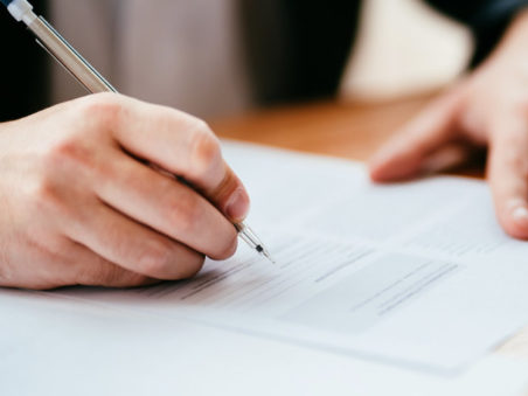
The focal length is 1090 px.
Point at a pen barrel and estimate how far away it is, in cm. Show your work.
Location: (69, 57)
Opposite edges: (30, 22), (116, 91)
Apparent size = √((116 - 30)² + (91 - 22)²) = 110 px
Physical size ≈ 5.0 cm
Distance = focal length × physical size / apparent size = 1090 × 5.0 / 110 = 49.5 cm
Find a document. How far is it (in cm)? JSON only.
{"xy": [372, 264], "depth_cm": 52.4}
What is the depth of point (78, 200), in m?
0.480
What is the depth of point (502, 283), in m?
0.493
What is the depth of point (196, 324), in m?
0.470
